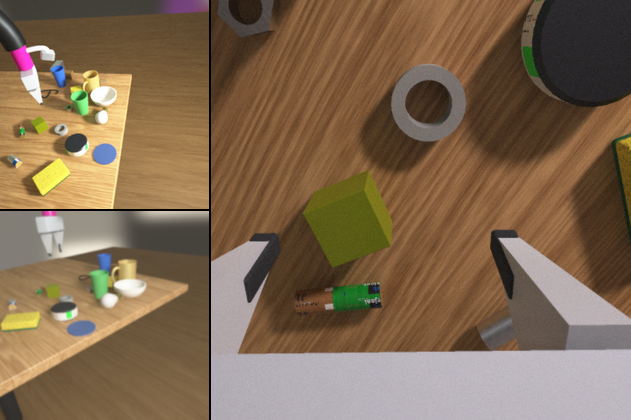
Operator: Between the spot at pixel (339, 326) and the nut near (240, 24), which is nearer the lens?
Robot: nut near (240, 24)
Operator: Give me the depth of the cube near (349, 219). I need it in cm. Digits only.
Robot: 28.6
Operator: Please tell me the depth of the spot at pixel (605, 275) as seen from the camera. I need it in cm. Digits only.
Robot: 36.6
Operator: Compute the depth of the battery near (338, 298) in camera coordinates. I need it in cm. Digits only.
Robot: 33.9
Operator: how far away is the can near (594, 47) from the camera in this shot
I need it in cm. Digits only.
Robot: 26.3
